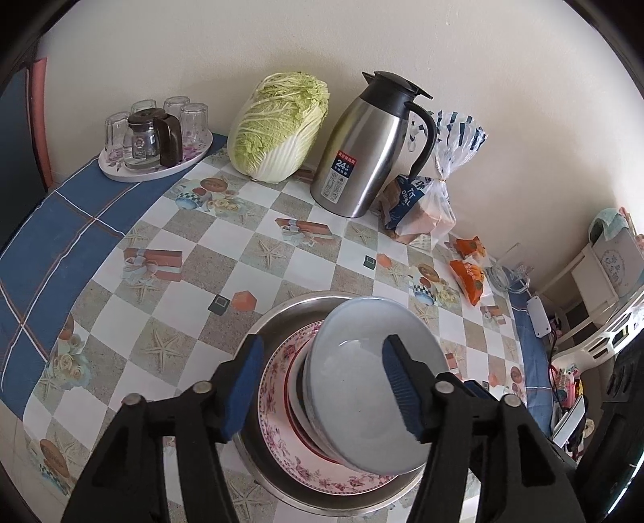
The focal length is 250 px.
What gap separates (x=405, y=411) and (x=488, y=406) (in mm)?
32

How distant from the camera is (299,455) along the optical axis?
0.179 metres

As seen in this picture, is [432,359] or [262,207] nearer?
[432,359]

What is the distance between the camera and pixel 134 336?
21.7 cm

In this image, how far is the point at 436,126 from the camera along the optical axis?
334 mm

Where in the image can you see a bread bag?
[423, 205]

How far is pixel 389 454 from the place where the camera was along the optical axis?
109 millimetres

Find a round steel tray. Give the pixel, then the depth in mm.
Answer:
[282,318], 236 mm

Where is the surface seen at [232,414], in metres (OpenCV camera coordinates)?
(-0.030, 0.047, 0.071)

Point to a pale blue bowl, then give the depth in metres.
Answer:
(370, 386), 0.143 metres

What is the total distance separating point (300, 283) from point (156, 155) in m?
0.372

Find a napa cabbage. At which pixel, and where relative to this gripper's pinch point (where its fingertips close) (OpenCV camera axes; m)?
(278, 125), offset (-0.065, -0.266, 0.192)

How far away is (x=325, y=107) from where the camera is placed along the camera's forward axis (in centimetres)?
33.3

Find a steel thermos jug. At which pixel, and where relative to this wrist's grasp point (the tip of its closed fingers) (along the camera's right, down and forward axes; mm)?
(362,149), offset (68, -241, 229)

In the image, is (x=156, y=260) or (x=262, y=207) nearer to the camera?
(x=156, y=260)

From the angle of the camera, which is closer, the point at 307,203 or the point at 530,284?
the point at 307,203

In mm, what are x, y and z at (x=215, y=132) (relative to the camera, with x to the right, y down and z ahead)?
(-265, -362, 503)

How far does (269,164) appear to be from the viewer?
381 mm

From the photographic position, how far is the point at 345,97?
404 mm

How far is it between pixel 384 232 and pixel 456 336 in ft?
0.790

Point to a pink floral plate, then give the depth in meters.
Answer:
(278, 427), 0.188 meters

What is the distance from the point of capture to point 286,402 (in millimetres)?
206

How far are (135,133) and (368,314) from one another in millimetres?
485
